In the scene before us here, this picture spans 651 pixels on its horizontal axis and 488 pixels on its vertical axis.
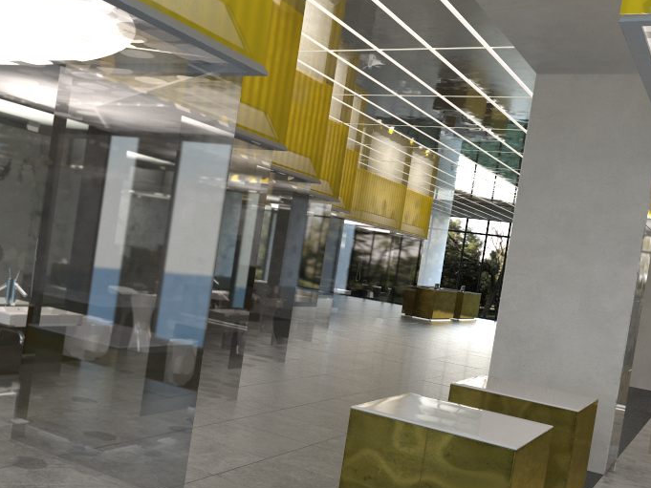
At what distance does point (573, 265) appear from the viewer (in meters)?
12.4

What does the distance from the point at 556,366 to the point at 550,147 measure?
3.06m

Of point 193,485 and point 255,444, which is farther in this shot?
point 255,444

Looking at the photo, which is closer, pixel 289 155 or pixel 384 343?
pixel 289 155

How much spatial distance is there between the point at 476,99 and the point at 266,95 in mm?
6951

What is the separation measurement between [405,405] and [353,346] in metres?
15.9

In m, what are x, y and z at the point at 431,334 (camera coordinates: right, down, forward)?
(3.80, 3.44, 32.63)

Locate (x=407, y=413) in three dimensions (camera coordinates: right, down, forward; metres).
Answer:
(0.65, 1.43, 7.17)

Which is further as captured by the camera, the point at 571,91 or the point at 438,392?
the point at 438,392

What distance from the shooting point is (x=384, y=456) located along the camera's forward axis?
6915 mm

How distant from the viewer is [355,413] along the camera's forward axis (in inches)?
277

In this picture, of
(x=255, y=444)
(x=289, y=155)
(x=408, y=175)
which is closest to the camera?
(x=255, y=444)

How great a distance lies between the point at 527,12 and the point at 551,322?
452 cm

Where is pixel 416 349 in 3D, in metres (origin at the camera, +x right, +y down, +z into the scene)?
(2.57, 3.15, 25.74)

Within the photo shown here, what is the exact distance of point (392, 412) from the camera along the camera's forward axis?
7129 mm

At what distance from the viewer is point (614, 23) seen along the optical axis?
10.1m

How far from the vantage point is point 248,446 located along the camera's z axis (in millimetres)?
9696

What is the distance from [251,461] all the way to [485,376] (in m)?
3.41

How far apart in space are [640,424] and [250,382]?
8014 mm

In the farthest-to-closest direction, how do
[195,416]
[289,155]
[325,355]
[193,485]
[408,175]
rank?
[408,175]
[325,355]
[289,155]
[195,416]
[193,485]

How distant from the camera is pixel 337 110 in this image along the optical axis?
67.1 ft

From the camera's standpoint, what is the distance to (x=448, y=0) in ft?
37.6

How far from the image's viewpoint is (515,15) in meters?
10.1
